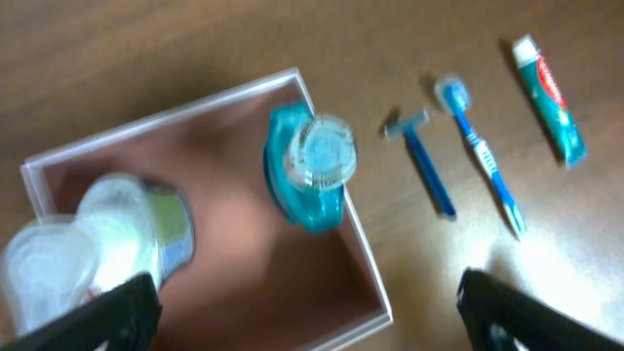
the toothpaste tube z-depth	33.8 cm
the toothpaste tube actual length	15.1 cm
